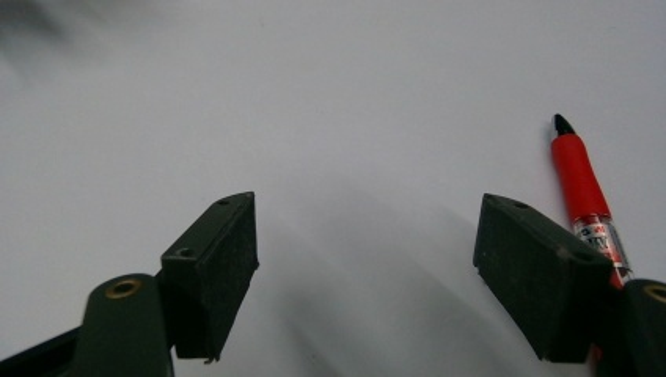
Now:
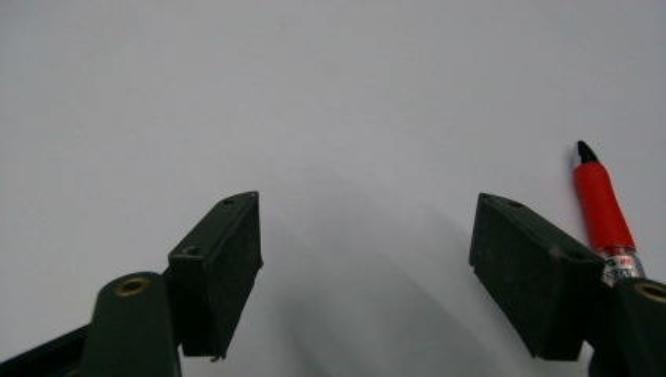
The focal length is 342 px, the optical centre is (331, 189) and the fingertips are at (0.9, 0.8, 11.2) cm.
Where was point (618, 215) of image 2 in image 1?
[594, 186]
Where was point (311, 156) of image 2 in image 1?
[296, 151]
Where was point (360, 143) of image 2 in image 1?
[344, 136]
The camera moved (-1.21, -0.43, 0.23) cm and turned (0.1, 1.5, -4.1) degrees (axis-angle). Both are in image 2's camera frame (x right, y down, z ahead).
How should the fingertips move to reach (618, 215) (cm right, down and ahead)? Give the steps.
Match in image 1: (594, 186)
Lens distortion: small
Corrected for the turn = (594, 186) rotated by (-0.1, -1.5, 4.1) degrees = (580, 205)
Shift in x = 580 - 618 = -38 px
Pixels from centre = 580 - 331 = 249 px
Depth = (focal length * move right - pixels from centre * move ahead) / shift = (342 * (-1.21) - 249 * 0.23) / (-38) = (-413.82 - 57.27) / (-38) = -471.09 / (-38) = 12.4 cm
Right of the camera = (x - centre x) * depth / focal length = (618 - 331) * 12.4 / 342 = 10.4 cm
Down from the camera = (y - centre y) * depth / focal length = (215 - 189) * 12.4 / 342 = 0.9 cm
Offset = (right, down, depth) - fingertips = (10.4, 0.9, 12.4) - (0.9, 0.8, 11.2) = (9.5, 0.1, 1.2) cm
Between the fingers? no
